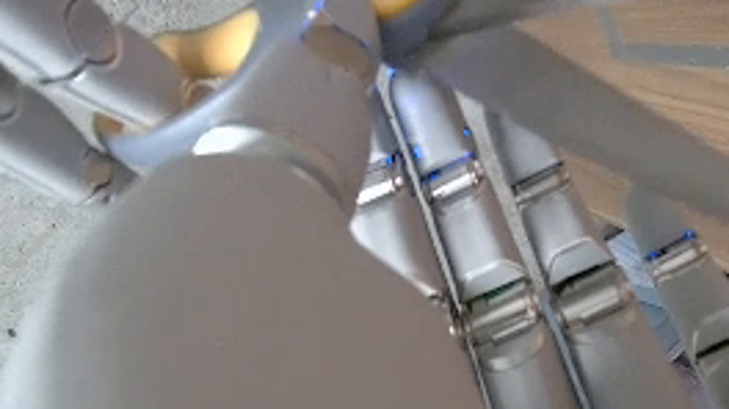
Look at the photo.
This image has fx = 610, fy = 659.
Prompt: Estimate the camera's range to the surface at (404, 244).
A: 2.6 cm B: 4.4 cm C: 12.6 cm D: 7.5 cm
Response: C

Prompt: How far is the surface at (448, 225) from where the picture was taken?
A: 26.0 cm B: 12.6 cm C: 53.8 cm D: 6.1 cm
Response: B

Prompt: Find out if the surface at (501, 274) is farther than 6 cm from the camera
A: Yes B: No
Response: A

